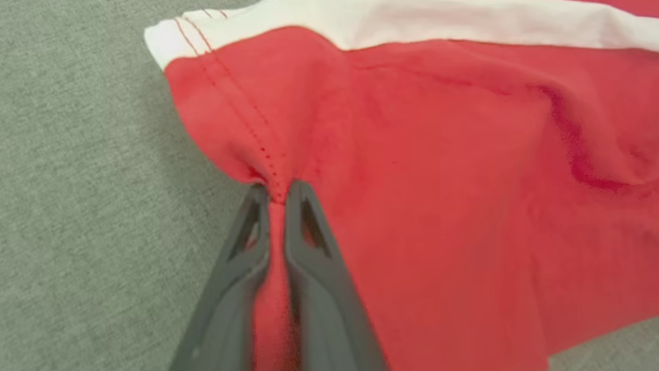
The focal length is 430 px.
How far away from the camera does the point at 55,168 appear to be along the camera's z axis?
0.469 ft

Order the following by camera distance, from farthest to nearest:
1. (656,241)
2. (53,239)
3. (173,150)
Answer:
(656,241) → (173,150) → (53,239)

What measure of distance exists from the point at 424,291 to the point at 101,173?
119 mm

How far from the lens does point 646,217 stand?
18.7 centimetres

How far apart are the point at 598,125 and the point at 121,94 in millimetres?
197

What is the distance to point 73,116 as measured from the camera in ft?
0.497

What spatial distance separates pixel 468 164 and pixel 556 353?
0.077 meters

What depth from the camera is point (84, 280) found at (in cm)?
13.2

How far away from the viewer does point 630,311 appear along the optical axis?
180 millimetres

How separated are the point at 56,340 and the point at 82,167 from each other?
59 mm

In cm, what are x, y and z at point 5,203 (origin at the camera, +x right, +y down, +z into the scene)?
(-11.2, 0.7, 13.4)

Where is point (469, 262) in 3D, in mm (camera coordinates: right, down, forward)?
(47, 26, 156)

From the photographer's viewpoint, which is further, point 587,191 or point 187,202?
point 587,191

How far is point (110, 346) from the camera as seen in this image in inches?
5.05

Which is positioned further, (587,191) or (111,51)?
(587,191)

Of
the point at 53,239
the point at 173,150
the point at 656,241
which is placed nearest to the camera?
the point at 53,239

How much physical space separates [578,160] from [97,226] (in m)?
0.192

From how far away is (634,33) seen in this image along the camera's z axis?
220 millimetres

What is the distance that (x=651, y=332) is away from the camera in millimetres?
187

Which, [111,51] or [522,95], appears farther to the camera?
[522,95]

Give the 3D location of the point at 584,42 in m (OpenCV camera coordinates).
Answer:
(0.123, -0.070, 0.218)

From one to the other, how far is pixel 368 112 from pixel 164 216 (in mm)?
85

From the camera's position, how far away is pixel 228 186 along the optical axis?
15.6 centimetres
